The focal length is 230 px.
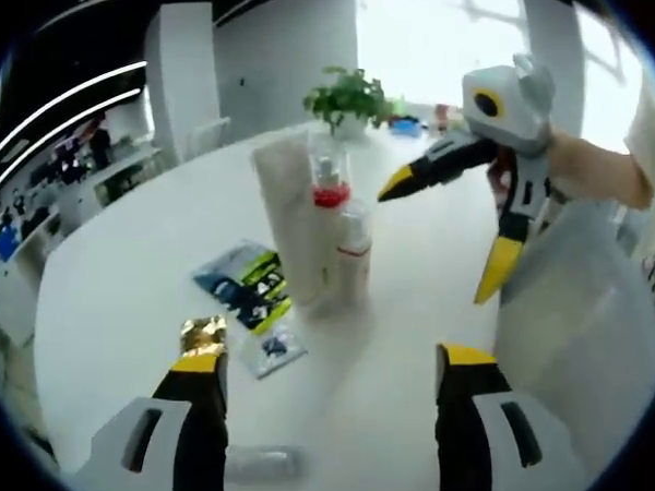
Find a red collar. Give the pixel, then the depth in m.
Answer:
[326, 198], 0.204 m

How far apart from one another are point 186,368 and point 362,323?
0.20m

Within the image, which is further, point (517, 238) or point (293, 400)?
point (293, 400)

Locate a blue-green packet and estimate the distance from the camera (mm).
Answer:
(242, 287), 288 mm

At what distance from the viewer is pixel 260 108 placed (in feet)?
8.99

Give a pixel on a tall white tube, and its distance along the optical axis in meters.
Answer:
(282, 216), 0.167 meters

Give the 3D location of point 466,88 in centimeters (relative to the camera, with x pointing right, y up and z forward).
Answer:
(11.5, 12.9, 13.3)

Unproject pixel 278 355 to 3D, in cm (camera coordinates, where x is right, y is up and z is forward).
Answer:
(-5.0, -11.2, 21.5)

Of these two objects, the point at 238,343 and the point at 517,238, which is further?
the point at 238,343

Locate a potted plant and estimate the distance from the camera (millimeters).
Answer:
[346, 96], 800 millimeters

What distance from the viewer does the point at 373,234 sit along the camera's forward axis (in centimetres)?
37.4

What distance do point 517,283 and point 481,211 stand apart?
233 mm

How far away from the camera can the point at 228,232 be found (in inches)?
15.68

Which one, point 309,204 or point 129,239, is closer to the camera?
point 309,204

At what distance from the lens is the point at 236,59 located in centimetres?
237.1

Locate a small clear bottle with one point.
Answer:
[261,462]

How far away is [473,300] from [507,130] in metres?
0.21

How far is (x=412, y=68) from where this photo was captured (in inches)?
66.35

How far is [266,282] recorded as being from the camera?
29.6cm

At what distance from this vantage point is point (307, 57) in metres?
2.06

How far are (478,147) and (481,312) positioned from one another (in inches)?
7.65

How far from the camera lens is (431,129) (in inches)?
44.88
